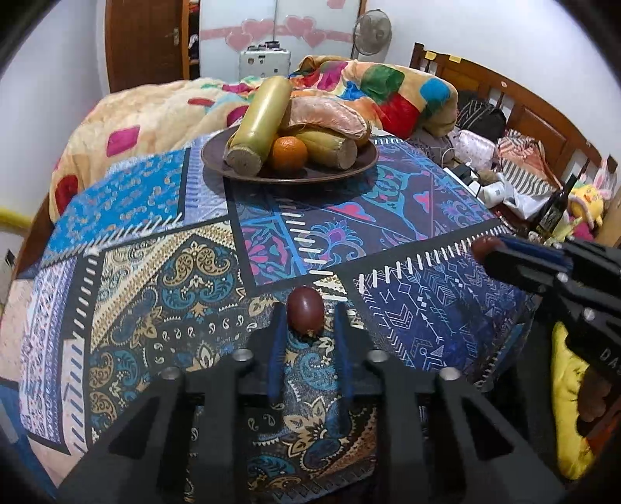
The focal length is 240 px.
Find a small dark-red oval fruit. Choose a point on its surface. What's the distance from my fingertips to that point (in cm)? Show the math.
Where the fingertips would meet: pixel (310, 312), depth ≈ 13.1 cm
Small dark-red oval fruit: pixel (304, 315), depth ≈ 11.2 cm
Forward = object depth − fingertip depth = 11.2 − 13.1 = -1.9 cm
Right of the fingertips ≈ -0.3 cm
Down from the fingertips ≈ -0.3 cm
Straight-line distance = √(forward² + right² + down²) = √((-1.9)² + (-0.3)² + (-0.3)²) = 1.9 cm
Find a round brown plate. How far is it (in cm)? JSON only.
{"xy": [217, 164], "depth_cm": 20.7}
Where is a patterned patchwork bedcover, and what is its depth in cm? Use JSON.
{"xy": [163, 271], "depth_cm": 14.2}
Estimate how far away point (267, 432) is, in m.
0.082
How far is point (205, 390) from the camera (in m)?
0.060
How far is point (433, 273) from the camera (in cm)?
15.3
